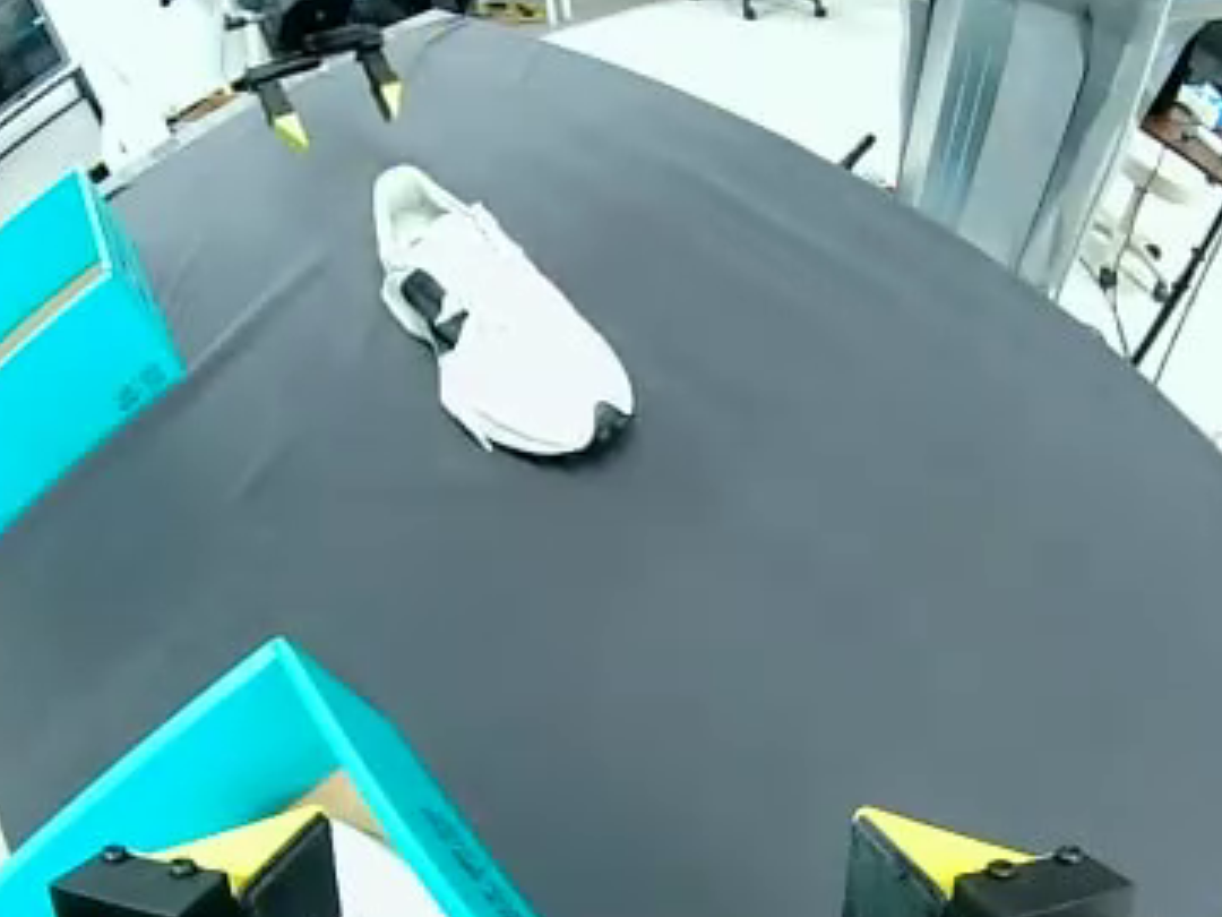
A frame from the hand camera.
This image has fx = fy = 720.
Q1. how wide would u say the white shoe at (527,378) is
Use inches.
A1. roughly 3.7 inches

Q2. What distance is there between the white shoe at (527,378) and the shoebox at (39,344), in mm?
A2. The distance is about 417 millimetres.

